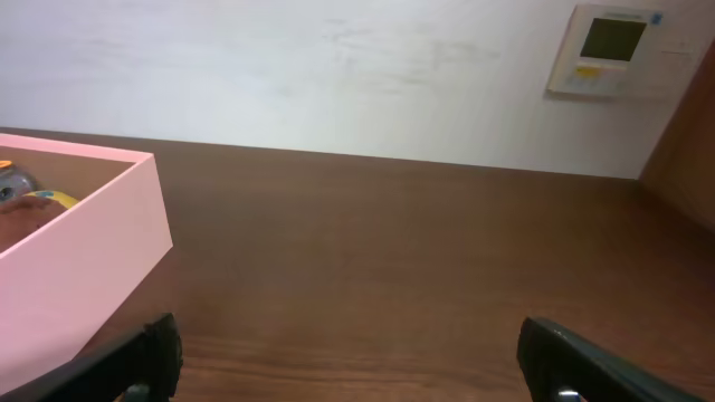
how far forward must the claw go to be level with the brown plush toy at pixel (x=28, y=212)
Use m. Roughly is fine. ~0.15 m
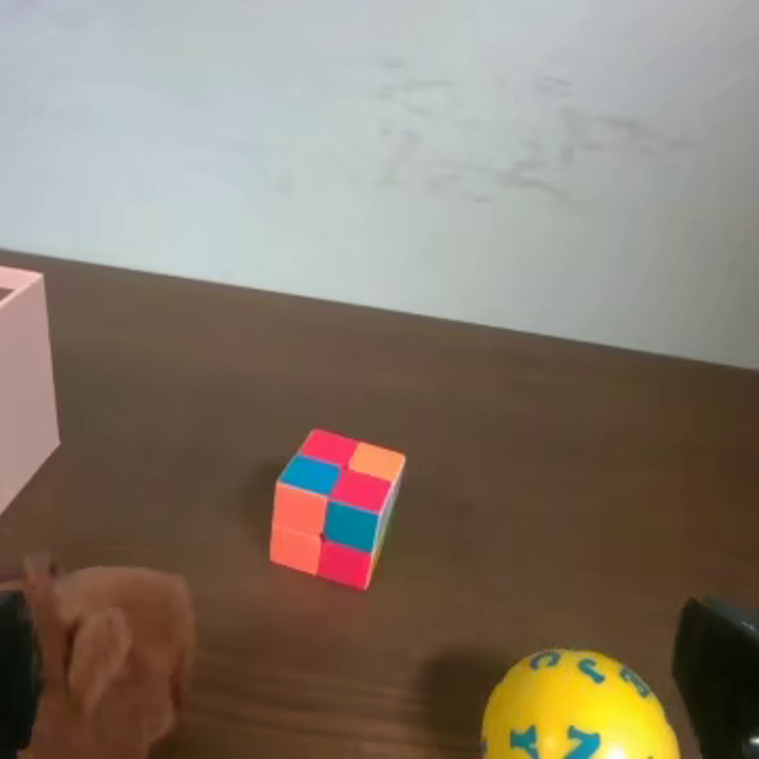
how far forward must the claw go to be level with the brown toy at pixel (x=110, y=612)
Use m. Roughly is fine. ~0.10 m
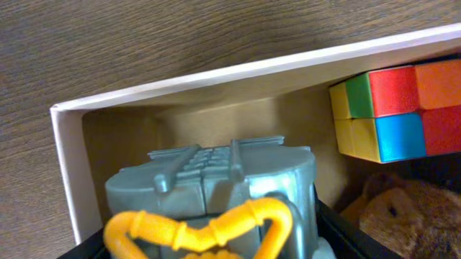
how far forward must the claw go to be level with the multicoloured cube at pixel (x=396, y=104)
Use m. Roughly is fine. ~0.04 m
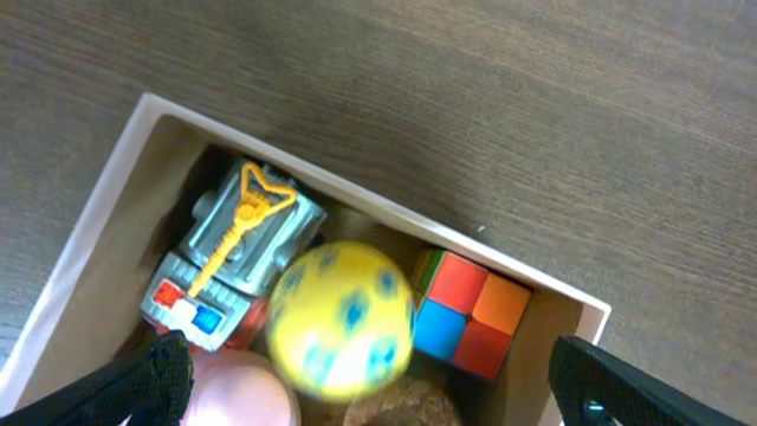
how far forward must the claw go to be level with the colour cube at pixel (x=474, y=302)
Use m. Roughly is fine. ~0.08 m
